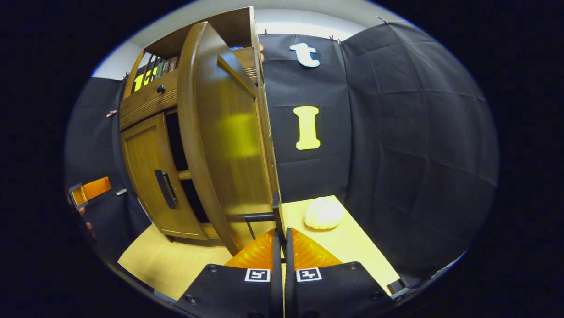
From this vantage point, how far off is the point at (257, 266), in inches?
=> 2.7 in
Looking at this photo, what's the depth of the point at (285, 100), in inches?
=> 33.9 in
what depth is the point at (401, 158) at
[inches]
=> 23.5 in
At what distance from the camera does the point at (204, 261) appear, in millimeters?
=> 372 mm
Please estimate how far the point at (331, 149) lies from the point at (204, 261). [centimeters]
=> 104.8 cm
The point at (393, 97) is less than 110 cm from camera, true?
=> yep
